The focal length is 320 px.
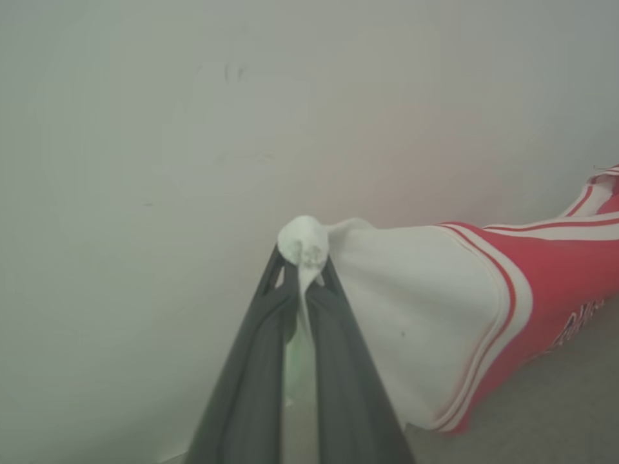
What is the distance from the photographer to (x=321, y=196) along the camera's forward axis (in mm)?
338

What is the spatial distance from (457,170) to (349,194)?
14.0 cm

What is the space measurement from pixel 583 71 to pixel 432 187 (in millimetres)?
248

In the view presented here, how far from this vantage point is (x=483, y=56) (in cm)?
32.4

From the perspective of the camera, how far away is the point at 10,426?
351 millimetres

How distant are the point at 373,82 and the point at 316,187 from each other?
0.392 ft

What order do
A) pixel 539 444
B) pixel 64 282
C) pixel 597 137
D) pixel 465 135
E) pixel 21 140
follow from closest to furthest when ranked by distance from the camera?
pixel 539 444, pixel 21 140, pixel 64 282, pixel 465 135, pixel 597 137

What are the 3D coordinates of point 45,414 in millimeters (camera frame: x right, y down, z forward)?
(-305, 212, 356)

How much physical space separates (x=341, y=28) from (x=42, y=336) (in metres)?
0.422

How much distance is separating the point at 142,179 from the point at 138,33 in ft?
0.392

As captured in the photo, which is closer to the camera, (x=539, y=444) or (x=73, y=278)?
(x=539, y=444)

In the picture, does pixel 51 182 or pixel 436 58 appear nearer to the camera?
pixel 51 182

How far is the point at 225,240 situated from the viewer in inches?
12.95

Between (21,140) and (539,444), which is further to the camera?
(21,140)

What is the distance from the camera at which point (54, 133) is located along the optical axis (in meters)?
0.252

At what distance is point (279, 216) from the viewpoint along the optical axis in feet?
1.097

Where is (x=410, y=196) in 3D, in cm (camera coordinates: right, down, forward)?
(11.9, -4.2, 36.9)

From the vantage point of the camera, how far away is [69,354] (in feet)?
1.094

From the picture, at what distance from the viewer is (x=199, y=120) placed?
0.278 m

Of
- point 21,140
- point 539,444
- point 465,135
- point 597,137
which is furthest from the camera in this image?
point 597,137

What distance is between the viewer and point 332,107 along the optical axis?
30.4cm

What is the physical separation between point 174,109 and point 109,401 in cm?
34.5

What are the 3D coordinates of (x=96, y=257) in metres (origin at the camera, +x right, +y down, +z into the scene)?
(-0.204, 0.024, 0.301)
